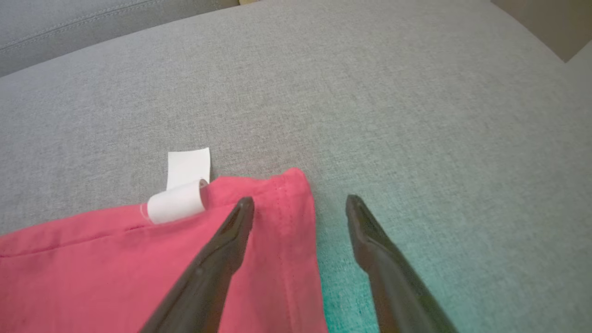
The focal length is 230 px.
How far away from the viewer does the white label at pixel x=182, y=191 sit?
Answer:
11.4 centimetres
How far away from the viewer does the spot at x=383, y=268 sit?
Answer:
7.2 centimetres
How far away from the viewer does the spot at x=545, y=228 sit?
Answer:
12.6 centimetres
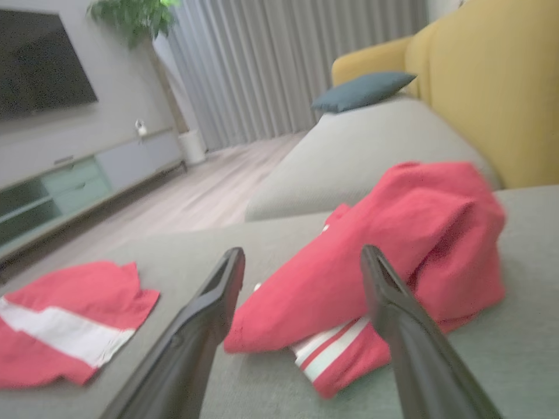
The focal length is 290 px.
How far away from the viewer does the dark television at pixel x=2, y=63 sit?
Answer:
207.1 centimetres
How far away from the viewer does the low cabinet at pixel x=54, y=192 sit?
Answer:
202.1 centimetres
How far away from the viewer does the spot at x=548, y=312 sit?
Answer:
17.2 centimetres
